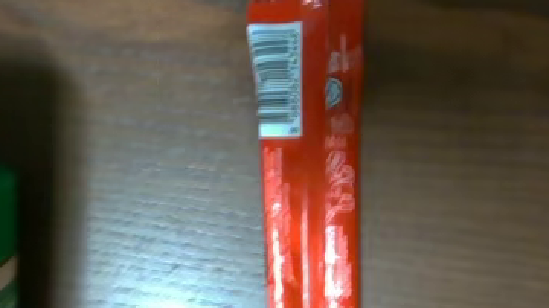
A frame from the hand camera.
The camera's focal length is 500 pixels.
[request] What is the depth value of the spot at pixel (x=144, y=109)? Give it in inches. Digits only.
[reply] 6
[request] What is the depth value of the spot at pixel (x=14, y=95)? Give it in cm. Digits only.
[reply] 16
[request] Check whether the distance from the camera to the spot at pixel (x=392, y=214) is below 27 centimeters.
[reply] yes
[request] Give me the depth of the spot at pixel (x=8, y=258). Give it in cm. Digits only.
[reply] 14
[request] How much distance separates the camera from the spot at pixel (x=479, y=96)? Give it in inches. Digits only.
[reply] 6
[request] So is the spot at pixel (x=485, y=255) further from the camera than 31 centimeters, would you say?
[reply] no
